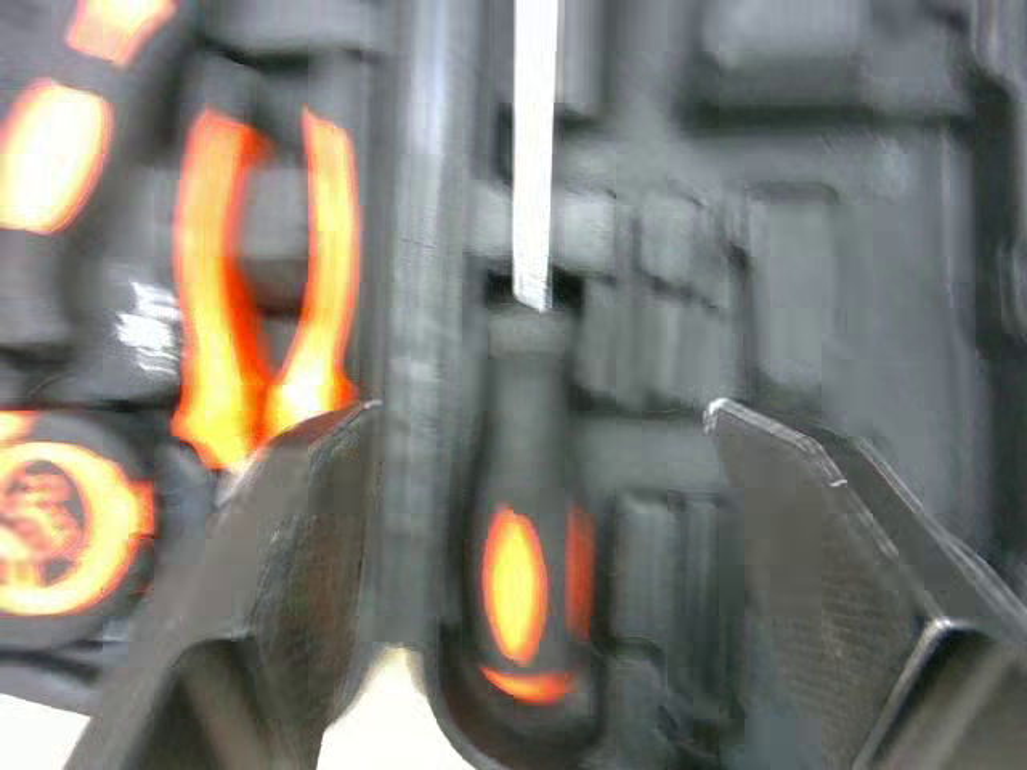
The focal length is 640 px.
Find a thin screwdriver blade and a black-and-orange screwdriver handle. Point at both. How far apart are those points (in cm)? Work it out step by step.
Thin screwdriver blade: pixel (533, 103), depth ≈ 14.9 cm
Black-and-orange screwdriver handle: pixel (530, 562), depth ≈ 14.3 cm
Gap in the image plane ≈ 10.7 cm
Depth gap = 14.9 - 14.3 = 0.6 cm
Total distance = √(gap in the image plane² + depth gap²) = √(10.7² + 0.6²) = 10.7 cm
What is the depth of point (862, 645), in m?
0.064
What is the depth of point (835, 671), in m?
0.068
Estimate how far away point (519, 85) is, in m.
0.148
